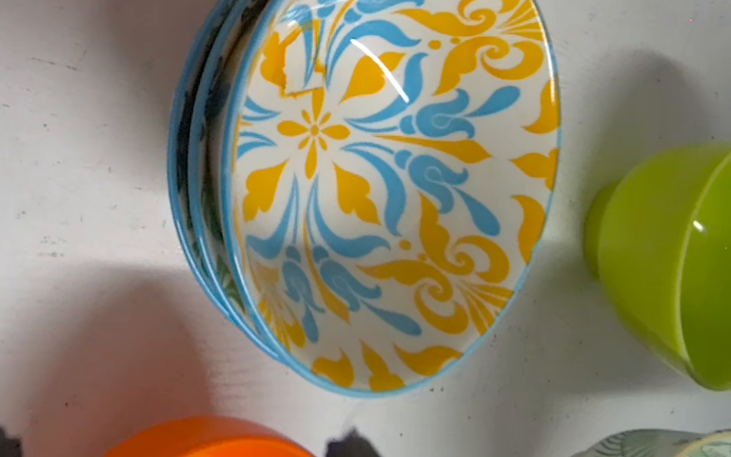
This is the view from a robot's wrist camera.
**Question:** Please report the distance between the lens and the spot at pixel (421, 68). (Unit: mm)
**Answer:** ~221 mm

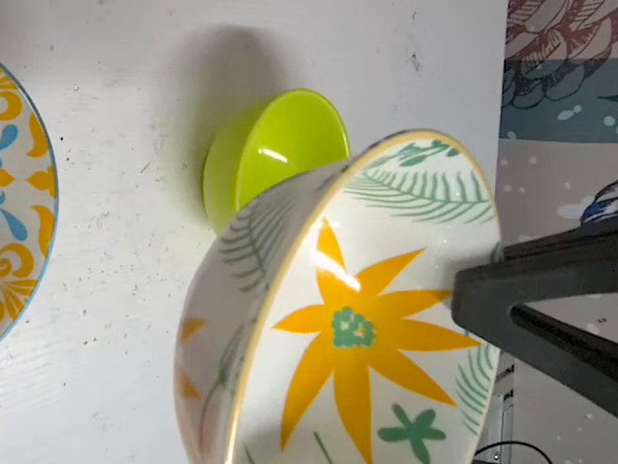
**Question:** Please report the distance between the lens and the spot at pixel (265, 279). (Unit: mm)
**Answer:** ~141 mm

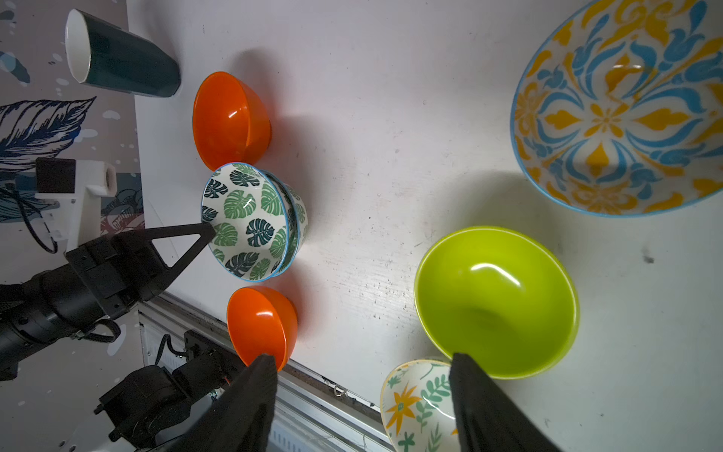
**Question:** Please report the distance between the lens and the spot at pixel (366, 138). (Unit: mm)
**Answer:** ~277 mm

